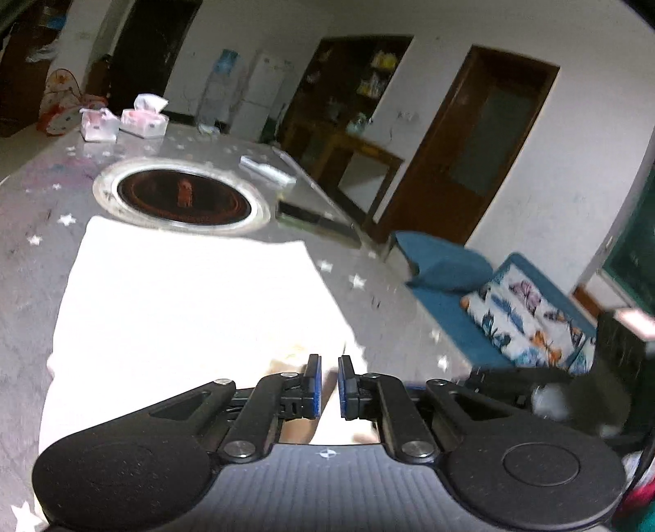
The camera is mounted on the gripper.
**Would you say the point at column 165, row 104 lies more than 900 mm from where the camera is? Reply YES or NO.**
NO.

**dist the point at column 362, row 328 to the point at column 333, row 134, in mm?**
2059

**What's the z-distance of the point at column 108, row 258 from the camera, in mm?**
246

